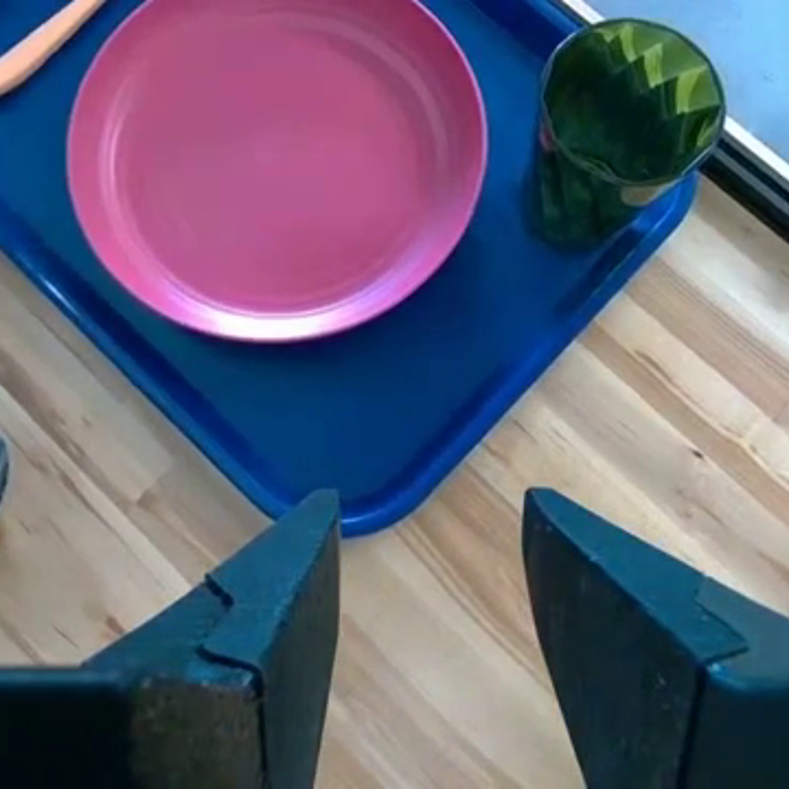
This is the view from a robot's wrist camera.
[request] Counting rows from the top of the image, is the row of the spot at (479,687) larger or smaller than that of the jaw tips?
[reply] larger
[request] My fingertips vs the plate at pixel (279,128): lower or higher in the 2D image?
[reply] lower
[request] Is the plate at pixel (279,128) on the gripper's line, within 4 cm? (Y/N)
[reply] N
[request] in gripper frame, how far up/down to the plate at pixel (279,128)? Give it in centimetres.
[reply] 5.7 cm up
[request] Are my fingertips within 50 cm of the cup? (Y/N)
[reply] Y
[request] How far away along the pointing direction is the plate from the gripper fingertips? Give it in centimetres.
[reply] about 39.1 cm
